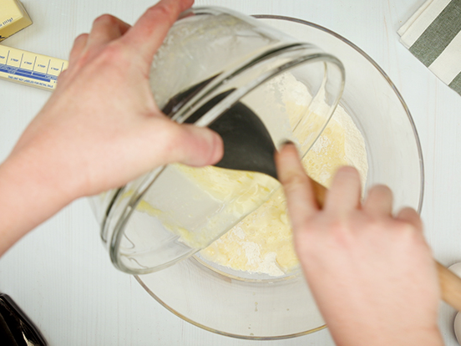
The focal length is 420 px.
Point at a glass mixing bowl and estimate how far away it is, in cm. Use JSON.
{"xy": [291, 291], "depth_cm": 42.7}
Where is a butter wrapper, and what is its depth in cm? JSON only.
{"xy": [20, 66], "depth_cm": 45.4}
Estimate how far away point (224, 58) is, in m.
0.27
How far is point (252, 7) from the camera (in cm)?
46.1
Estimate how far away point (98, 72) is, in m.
0.26
